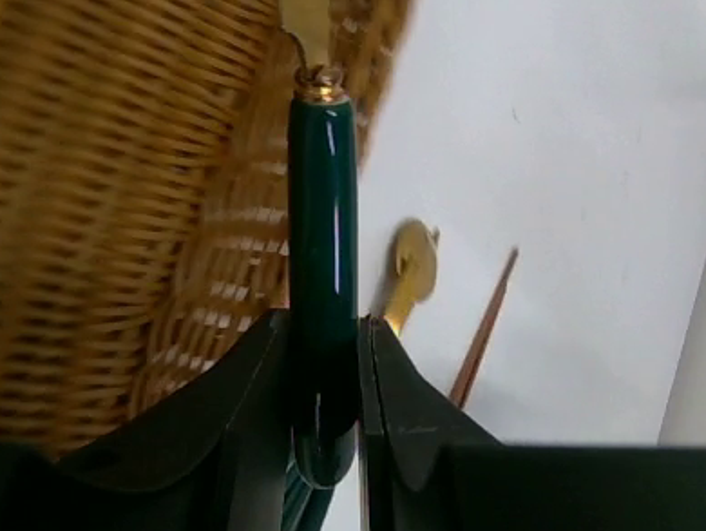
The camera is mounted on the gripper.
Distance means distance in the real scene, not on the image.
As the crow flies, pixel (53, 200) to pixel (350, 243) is 5.5 inches.
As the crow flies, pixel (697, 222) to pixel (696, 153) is 3.3 inches.
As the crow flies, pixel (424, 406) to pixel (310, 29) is 2.3 inches.
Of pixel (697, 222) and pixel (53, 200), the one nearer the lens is pixel (53, 200).
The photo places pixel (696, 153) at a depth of 28.9 inches.
